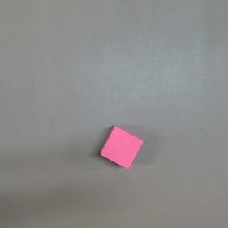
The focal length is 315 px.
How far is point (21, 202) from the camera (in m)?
0.652
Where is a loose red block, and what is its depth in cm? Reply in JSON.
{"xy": [122, 147], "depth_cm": 58.4}
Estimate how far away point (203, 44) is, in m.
0.621
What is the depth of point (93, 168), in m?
0.645
